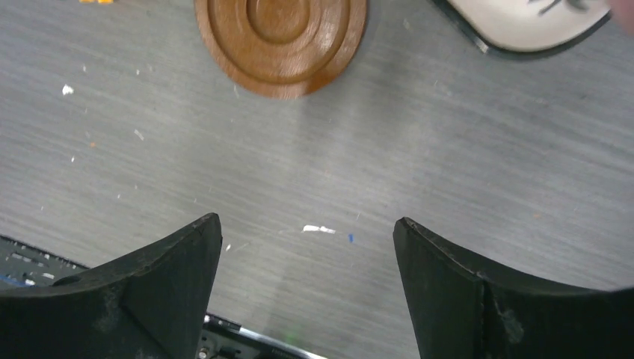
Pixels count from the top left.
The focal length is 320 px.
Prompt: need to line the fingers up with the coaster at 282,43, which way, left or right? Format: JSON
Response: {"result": "left"}

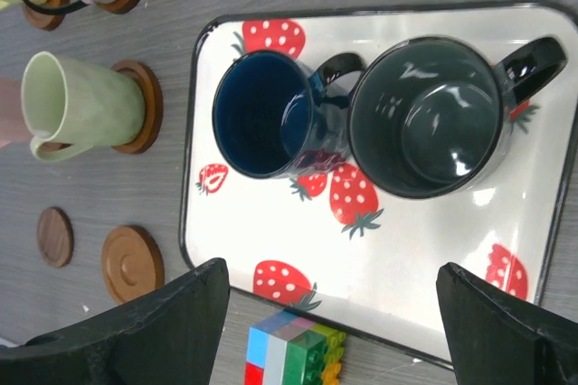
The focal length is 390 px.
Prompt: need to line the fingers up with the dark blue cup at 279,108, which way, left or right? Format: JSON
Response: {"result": "left"}

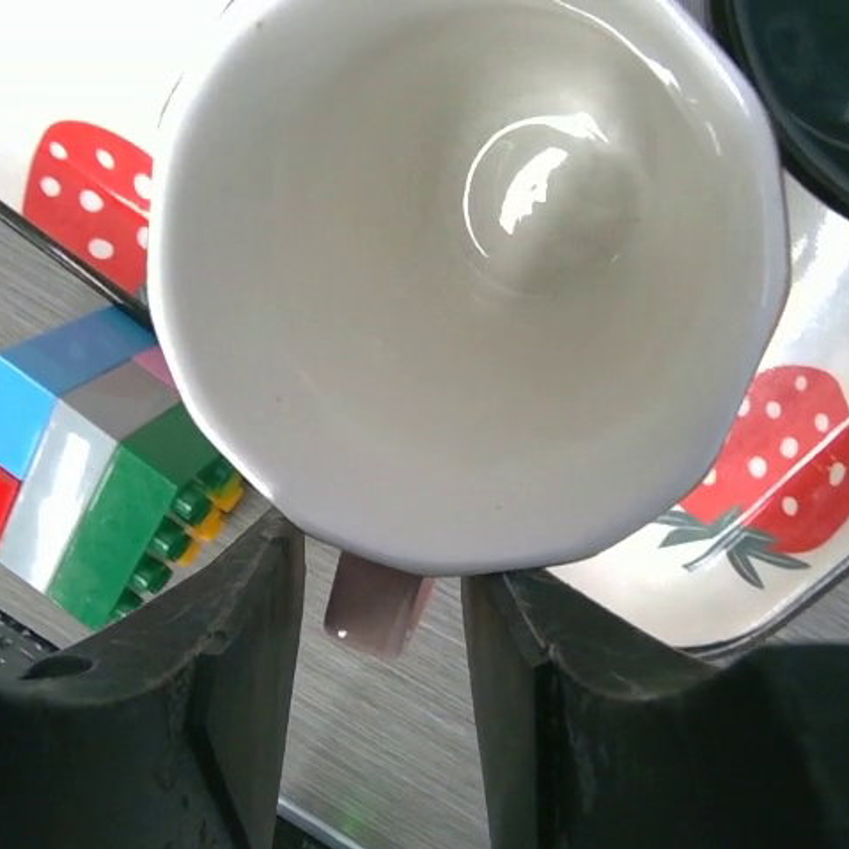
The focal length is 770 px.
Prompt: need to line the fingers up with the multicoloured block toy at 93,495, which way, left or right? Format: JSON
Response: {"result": "left"}

